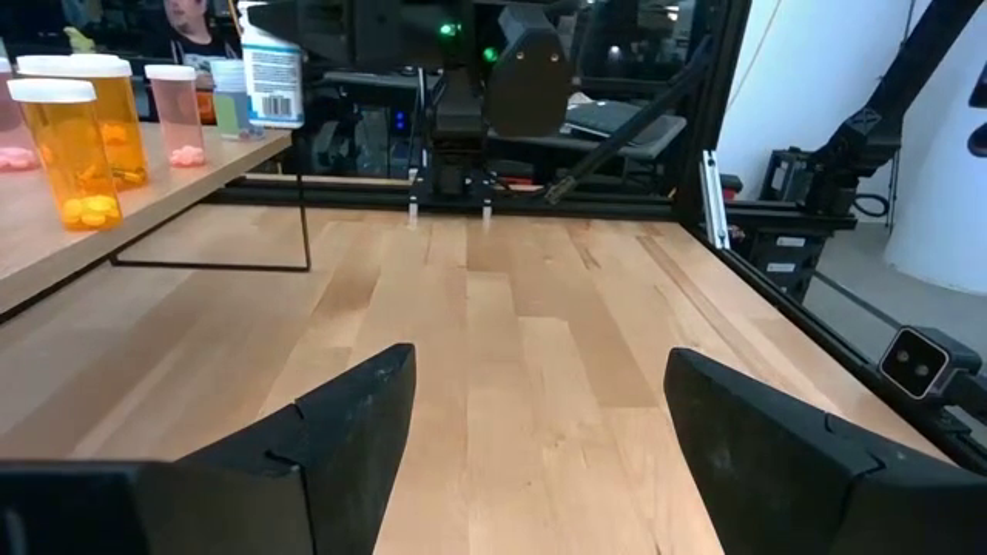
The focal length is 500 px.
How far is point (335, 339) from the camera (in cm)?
40.7
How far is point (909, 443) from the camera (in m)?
0.342
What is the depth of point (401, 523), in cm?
26.0
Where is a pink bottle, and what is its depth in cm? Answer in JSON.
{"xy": [173, 77], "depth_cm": 33.6}
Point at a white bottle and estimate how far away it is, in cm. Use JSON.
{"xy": [272, 54], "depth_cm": 35.4}
